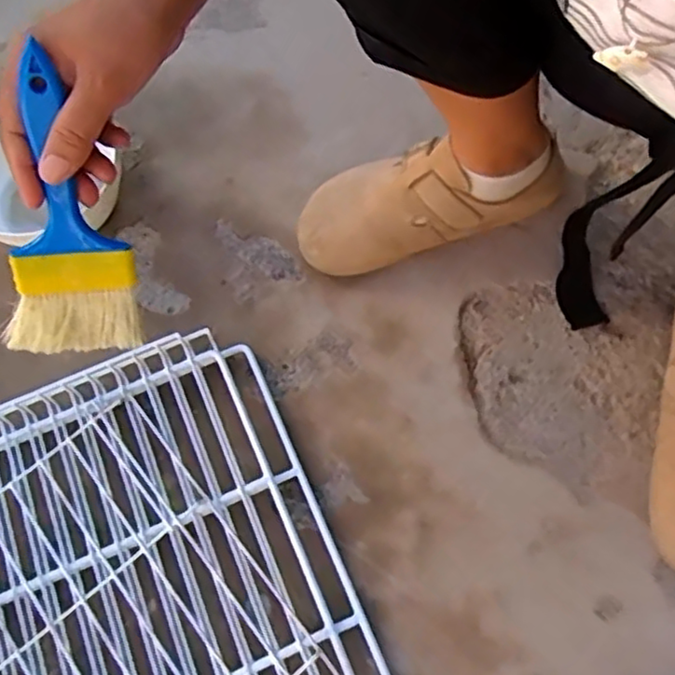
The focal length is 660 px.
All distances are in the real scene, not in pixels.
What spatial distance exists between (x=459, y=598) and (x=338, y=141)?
439 mm

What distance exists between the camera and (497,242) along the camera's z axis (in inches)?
24.46

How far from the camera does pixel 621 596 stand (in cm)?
50.4

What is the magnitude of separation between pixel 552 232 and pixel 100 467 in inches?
17.72

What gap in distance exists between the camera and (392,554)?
51.6 cm

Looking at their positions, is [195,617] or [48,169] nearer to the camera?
[48,169]

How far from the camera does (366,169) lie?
0.606 meters

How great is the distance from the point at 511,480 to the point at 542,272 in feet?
0.636

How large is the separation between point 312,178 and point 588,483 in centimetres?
37.5

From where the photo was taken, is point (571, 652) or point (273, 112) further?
point (273, 112)

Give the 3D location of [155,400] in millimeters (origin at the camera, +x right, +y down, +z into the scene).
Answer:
(-153, 52, 552)

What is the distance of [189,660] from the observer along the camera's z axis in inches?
18.71

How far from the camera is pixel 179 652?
1.563 feet

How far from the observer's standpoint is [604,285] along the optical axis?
0.596 metres

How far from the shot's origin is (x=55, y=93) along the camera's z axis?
34.9 centimetres

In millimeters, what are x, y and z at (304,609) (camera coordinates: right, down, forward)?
(-25, 199, 492)

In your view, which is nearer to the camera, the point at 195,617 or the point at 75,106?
the point at 75,106

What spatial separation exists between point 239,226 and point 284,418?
0.643 ft

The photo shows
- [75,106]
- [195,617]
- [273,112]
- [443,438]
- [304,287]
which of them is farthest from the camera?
[273,112]

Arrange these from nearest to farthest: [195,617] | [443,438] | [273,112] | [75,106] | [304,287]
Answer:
[75,106] → [195,617] → [443,438] → [304,287] → [273,112]

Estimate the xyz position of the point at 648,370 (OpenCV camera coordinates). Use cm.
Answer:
(26.0, 2.7, 57.0)

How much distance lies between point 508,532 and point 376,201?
290 millimetres

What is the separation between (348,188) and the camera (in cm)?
59.6
